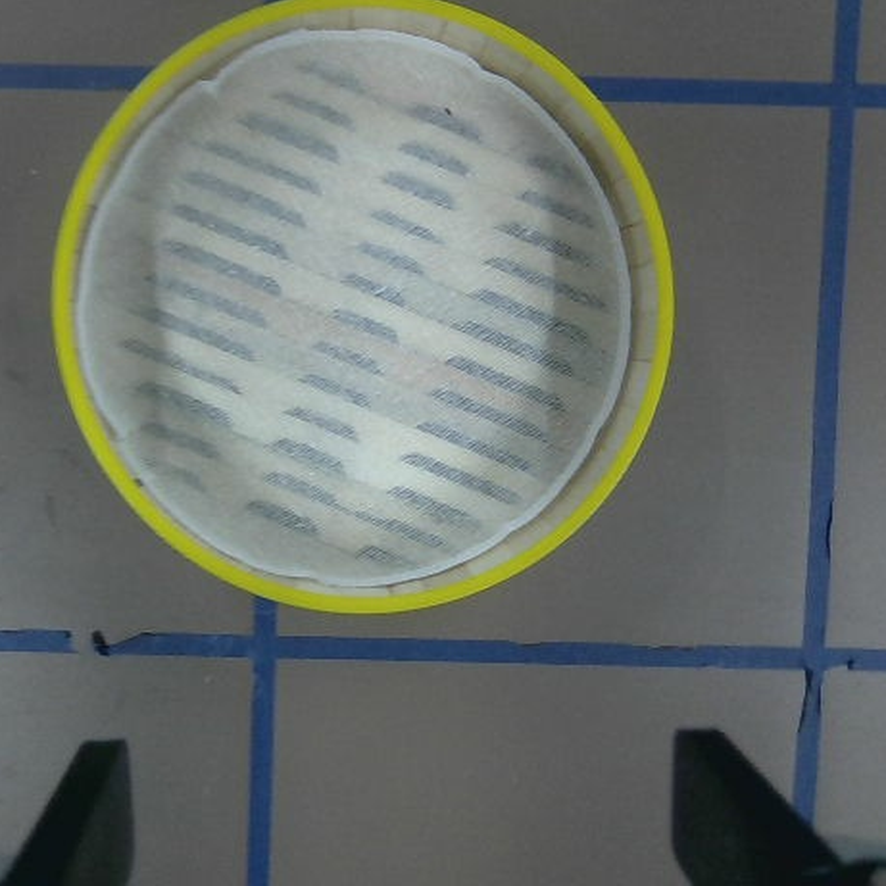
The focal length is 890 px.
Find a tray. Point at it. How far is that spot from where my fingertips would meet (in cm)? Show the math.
Where the fingertips would meet: pixel (396, 752), depth ≈ 16.0 cm
Tray: pixel (364, 298), depth ≈ 34.9 cm
Forward = object depth - fingertip depth = 34.9 - 16.0 = 18.9 cm
Right of the fingertips ≈ 0.0 cm
Down from the fingertips ≈ -10.7 cm
Straight-line distance = √(forward² + right² + down²) = √(18.9² + 0.0² + (-10.7)²) = 21.7 cm
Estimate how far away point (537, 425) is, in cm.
35.3
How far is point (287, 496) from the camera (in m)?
0.35
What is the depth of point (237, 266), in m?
0.35
